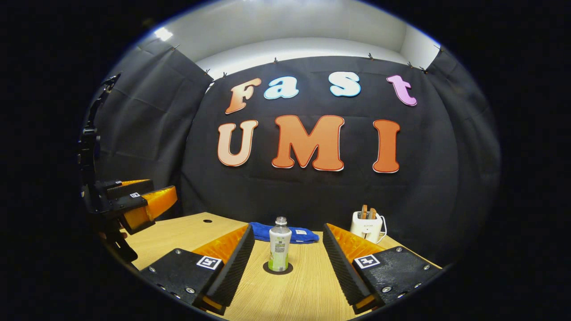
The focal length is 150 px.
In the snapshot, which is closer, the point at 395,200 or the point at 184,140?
the point at 395,200

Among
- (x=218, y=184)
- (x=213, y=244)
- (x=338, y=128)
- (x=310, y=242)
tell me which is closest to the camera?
(x=213, y=244)

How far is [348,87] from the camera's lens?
714mm

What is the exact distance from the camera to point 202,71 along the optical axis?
113.3cm

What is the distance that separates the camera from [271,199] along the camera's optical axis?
74.8 cm

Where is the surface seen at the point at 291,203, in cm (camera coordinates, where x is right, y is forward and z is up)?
(2.8, 71.5, -22.8)

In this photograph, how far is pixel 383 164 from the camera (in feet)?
1.937

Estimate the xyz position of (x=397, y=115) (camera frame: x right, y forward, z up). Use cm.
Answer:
(63.0, 58.2, 31.6)

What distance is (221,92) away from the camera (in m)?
1.084

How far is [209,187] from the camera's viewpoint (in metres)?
0.867

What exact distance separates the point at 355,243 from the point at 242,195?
78.1 centimetres

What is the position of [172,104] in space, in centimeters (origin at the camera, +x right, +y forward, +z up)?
(-97.4, 82.5, 58.1)

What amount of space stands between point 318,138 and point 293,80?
0.565 meters

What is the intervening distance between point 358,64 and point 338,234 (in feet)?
3.988

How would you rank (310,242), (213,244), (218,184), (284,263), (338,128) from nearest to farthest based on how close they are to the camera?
(213,244)
(284,263)
(310,242)
(338,128)
(218,184)

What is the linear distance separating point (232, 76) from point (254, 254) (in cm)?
161.4

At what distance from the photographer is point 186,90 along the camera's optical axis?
954mm

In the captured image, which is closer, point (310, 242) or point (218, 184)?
point (310, 242)

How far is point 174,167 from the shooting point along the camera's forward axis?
856mm

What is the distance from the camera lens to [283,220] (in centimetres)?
34.2

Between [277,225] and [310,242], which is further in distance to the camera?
[310,242]

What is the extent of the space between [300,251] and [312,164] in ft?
1.515

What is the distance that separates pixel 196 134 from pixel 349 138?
3.706 feet
